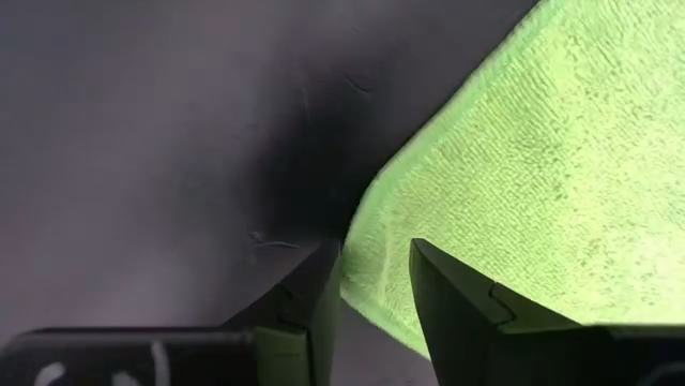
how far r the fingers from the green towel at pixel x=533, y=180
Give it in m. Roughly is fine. about 0.06 m
